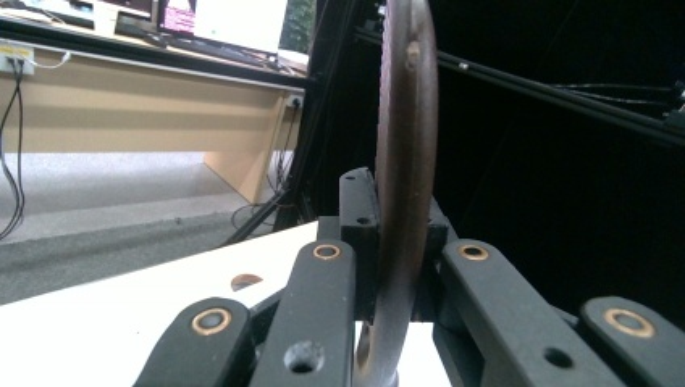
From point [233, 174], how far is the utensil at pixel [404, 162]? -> 2.06 metres
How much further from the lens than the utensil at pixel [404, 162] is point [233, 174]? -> 1.95 metres
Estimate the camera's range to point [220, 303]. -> 0.06 metres
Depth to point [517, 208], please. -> 1.10 metres
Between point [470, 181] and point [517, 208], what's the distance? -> 0.17 metres
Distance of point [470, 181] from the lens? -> 1.18 metres
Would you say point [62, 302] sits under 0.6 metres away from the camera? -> yes
